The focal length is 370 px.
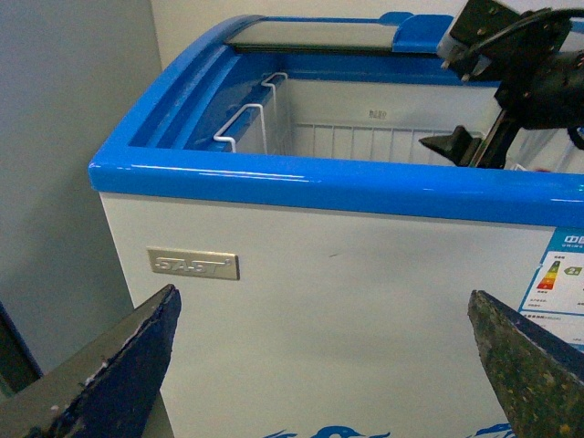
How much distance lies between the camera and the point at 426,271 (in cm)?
25.9

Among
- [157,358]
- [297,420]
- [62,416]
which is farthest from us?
[297,420]

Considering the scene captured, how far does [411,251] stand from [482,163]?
0.10 metres

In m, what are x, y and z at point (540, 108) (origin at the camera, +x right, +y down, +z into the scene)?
(0.179, -0.084, 0.260)

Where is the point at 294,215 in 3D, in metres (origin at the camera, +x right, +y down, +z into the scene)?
(0.002, -0.006, 0.248)

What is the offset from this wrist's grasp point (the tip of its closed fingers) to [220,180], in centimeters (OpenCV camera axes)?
(-5.6, -5.0, 13.8)

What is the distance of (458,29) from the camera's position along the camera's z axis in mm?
240

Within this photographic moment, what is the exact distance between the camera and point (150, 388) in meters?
0.08

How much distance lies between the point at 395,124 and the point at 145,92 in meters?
0.53

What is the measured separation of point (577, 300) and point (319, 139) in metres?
0.57

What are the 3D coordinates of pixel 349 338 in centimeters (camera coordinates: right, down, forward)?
(4.8, 9.5, 30.1)

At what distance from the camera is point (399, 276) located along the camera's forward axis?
26.3 centimetres

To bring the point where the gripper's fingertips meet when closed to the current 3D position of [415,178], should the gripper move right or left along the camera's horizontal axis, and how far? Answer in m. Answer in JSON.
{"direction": "right", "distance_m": 0.069}

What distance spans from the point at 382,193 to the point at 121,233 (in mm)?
194

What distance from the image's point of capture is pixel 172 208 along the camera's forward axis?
0.26 metres

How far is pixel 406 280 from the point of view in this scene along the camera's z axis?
0.27 m

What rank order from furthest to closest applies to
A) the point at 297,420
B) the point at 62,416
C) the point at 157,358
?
the point at 297,420 → the point at 157,358 → the point at 62,416

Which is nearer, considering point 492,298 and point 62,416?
point 62,416

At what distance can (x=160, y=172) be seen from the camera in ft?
0.80

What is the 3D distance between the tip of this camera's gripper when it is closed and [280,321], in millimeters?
208

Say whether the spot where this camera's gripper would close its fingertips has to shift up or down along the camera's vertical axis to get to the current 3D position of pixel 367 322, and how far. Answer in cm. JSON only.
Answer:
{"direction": "down", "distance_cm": 5.7}

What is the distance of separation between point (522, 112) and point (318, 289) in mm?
204

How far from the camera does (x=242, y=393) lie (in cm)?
35.7

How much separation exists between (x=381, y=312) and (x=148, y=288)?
191 mm

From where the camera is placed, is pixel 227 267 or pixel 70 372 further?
pixel 227 267

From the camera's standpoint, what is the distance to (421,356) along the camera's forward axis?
30.2 centimetres
